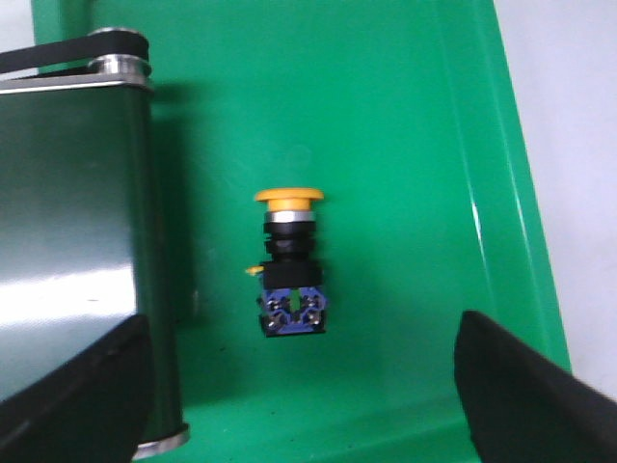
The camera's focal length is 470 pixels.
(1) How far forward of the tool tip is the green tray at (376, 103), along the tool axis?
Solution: around 22.0cm
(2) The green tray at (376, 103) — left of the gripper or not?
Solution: no
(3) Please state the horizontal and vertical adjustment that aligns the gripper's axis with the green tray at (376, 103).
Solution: right by 4.2cm, then up by 3.3cm
